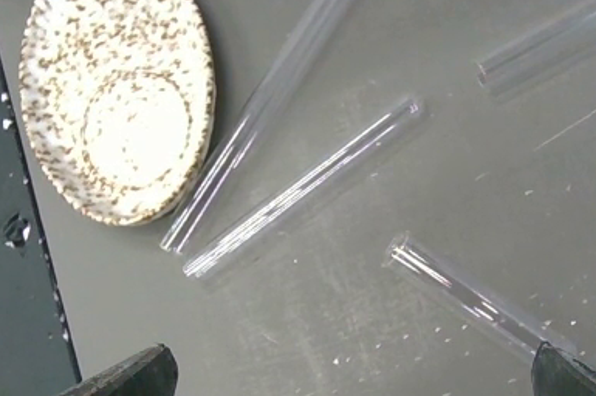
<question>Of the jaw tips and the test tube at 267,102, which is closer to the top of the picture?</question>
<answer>the test tube at 267,102</answer>
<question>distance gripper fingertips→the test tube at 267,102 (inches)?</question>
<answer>8.5</answer>
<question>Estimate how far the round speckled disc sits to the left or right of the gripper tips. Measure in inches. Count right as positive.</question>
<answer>-5.4</answer>
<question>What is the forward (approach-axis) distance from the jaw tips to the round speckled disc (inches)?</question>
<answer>8.9</answer>
